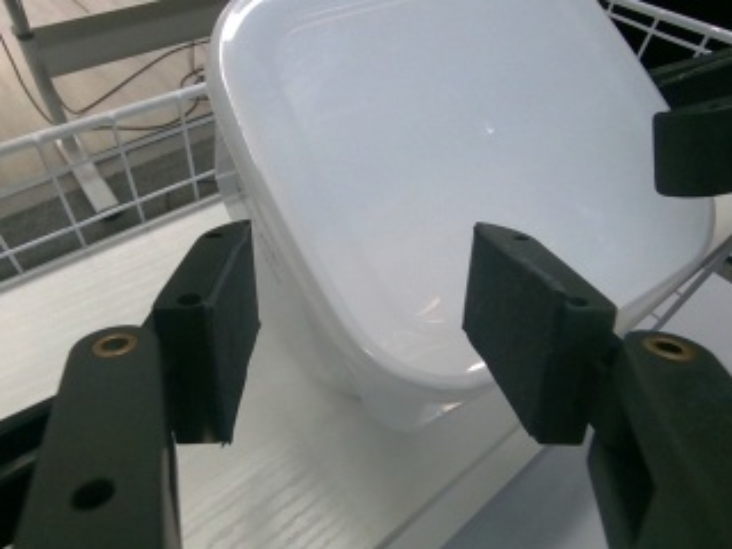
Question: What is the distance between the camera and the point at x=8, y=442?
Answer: 6.4 centimeters

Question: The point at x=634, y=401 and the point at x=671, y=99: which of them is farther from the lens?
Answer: The point at x=671, y=99

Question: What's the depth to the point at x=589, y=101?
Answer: 18.0 centimeters

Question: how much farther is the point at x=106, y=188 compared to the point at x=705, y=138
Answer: 133.2 centimeters

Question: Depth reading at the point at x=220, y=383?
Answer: 8.0 centimeters

